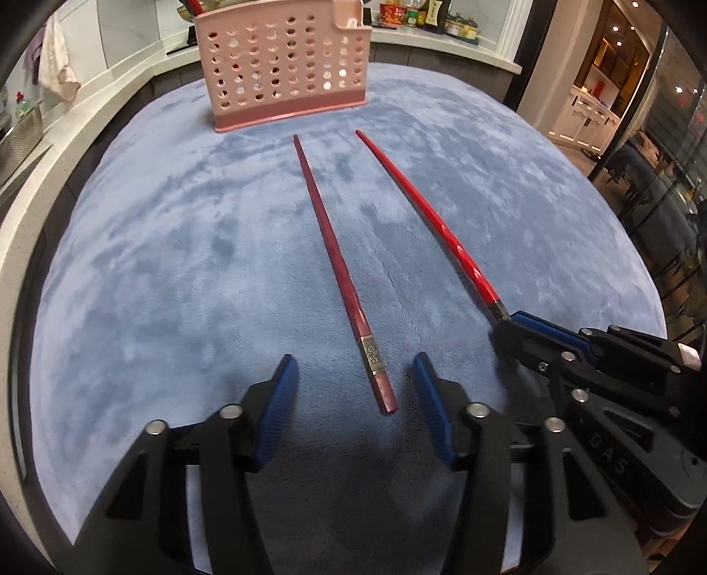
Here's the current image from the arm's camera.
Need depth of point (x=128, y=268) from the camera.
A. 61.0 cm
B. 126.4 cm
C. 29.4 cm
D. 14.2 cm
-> D
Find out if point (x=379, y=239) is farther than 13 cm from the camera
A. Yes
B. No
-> A
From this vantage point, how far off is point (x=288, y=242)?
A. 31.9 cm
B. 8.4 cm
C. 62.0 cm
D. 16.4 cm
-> D
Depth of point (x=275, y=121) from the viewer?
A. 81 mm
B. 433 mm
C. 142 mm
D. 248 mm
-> D
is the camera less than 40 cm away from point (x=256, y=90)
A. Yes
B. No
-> A
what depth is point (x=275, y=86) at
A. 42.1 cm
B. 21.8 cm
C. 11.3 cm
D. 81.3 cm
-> B
